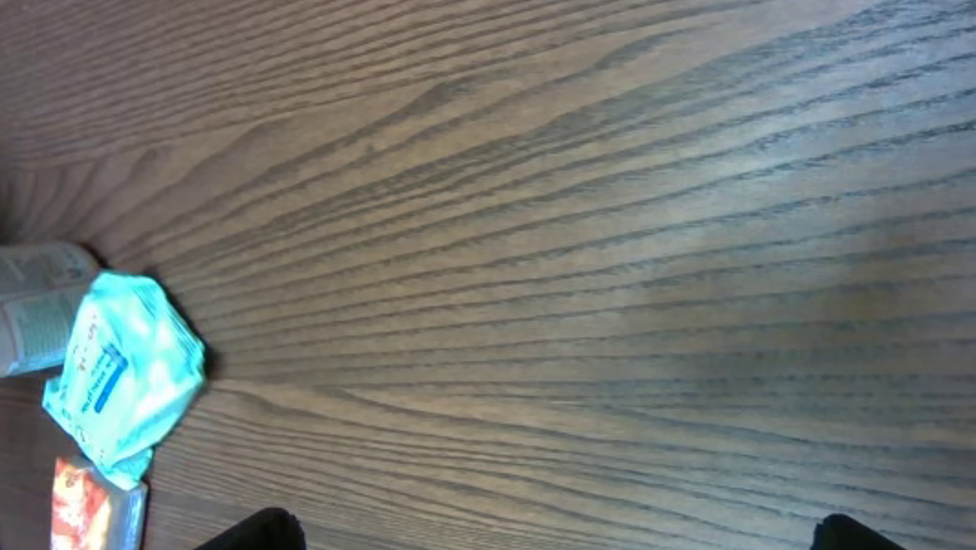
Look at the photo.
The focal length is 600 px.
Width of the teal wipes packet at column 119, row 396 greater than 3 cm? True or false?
True
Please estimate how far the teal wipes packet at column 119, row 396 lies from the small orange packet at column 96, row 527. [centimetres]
The distance is about 9.7 cm.
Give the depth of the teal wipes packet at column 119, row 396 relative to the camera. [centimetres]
Roughly 30.8 cm.
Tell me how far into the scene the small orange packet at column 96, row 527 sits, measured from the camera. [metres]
About 0.343 m.
